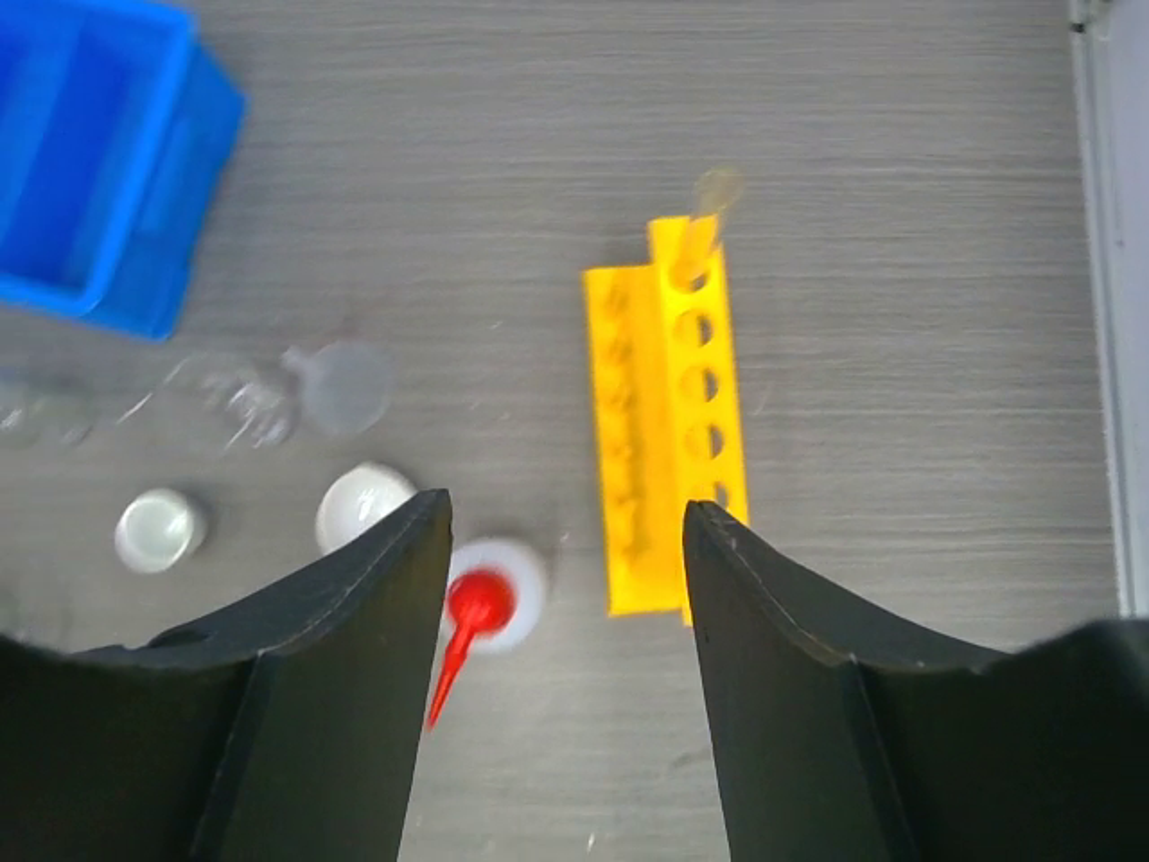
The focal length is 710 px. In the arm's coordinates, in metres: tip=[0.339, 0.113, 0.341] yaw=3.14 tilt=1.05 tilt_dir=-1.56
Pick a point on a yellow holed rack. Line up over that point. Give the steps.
Yellow holed rack: at (675, 369)
Spot straight below the gripper: (584, 540)
Offset right in the picture ≈ 0.051 m
Offset up in the picture ≈ 0.094 m
Picture right, in the arm's axes = (cos(yaw), sin(yaw)) = (cos(3.14), sin(3.14)) = (-1.000, 0.002)
Picture up, in the arm's axes = (-sin(yaw), cos(yaw)) = (-0.002, -1.000)
Move = offset right × picture right + offset up × picture up = 0.051 × (-1.000, 0.002) + 0.094 × (-0.002, -1.000) = (-0.051, -0.094) m
Goal = tip + move = (0.339, 0.113) + (-0.051, -0.094) = (0.288, 0.019) m
Distance to move = √((-0.051)² + (-0.094)²) = 0.107 m
Lined up before the move (within 0.02 m)? 0.107 ≥ 0.02, so no
